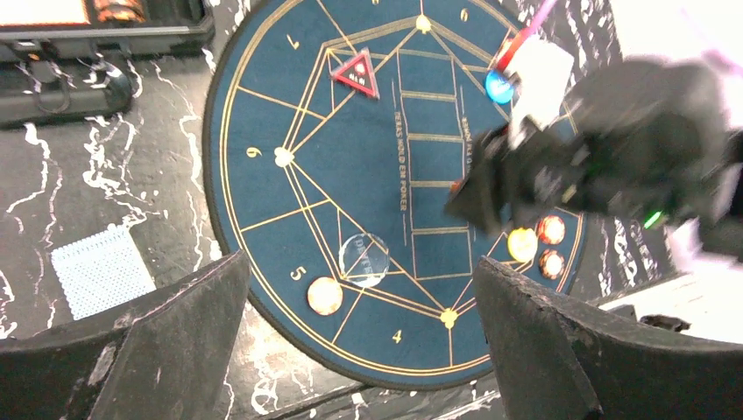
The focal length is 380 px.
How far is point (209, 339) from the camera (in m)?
0.11
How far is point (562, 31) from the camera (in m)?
0.65
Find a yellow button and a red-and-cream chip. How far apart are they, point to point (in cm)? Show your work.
Yellow button: pixel (522, 238), depth ≈ 54.9 cm
Red-and-cream chip: pixel (323, 290), depth ≈ 43.1 cm
Offset across the image ≈ 28.1 cm
Depth offset = 54.9 - 43.1 = 11.8 cm
Total distance = sqrt(offset across the image^2 + depth offset^2) = sqrt(28.1^2 + 11.8^2) = 30.5 cm
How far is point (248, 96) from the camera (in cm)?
43.3
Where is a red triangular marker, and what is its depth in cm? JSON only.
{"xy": [354, 72], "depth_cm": 48.0}
